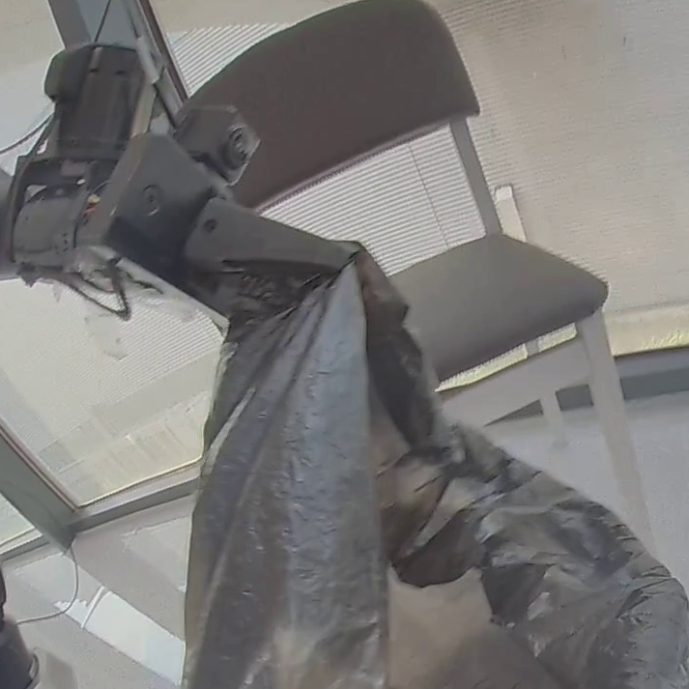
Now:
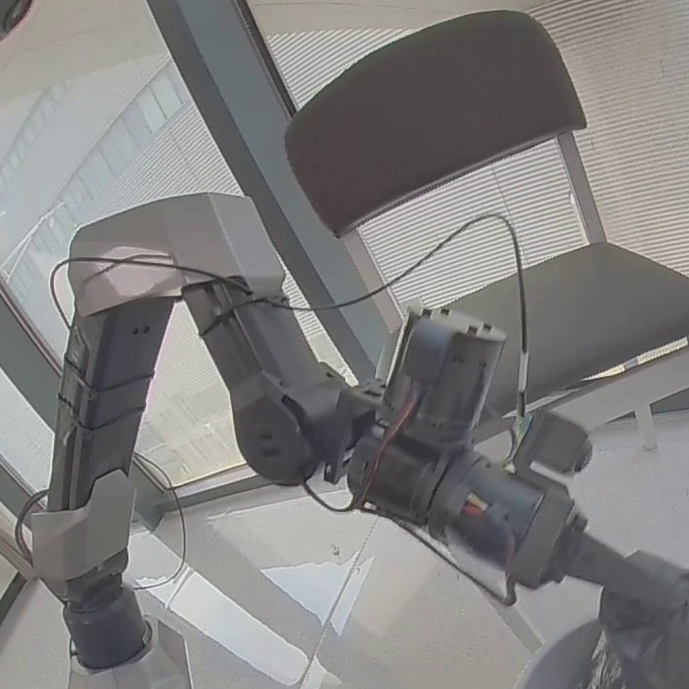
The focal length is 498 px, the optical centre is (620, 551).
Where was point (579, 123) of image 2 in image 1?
[472, 110]
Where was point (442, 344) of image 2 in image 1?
moved
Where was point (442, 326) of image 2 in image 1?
moved
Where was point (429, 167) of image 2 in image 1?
[321, 158]
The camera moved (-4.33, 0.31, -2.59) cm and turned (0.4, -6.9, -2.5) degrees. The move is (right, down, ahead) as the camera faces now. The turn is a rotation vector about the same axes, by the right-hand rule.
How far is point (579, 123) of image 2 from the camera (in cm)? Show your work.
Same point in image 1: (472, 110)
Lens distortion: too large to triangulate
Depth by eye ≈ 56.4 cm
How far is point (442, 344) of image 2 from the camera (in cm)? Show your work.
Same point in image 1: it moved, so can't triangulate
Depth by eye ≈ 24.1 cm
